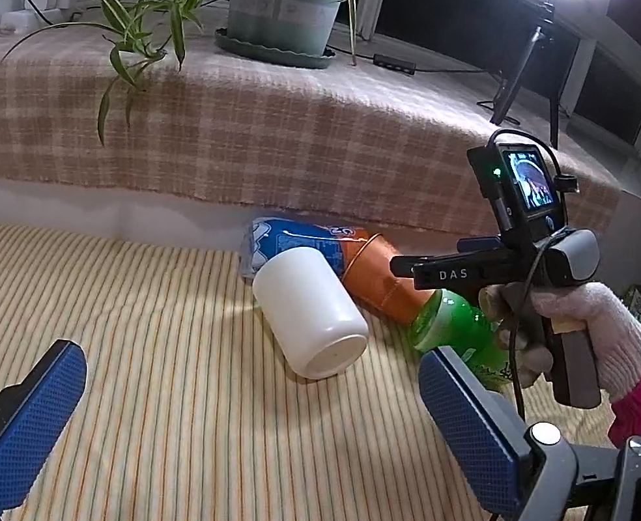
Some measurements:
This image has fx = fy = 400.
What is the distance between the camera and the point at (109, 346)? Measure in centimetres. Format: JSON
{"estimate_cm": 30.1}
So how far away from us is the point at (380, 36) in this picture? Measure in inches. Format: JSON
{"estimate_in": 41.2}
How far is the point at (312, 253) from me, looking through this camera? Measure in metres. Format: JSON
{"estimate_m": 0.355}
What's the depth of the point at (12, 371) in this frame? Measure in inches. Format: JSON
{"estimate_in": 9.5}
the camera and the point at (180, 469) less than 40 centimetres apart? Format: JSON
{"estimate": true}
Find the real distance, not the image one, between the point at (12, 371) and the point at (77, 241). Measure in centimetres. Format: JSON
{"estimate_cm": 17.4}
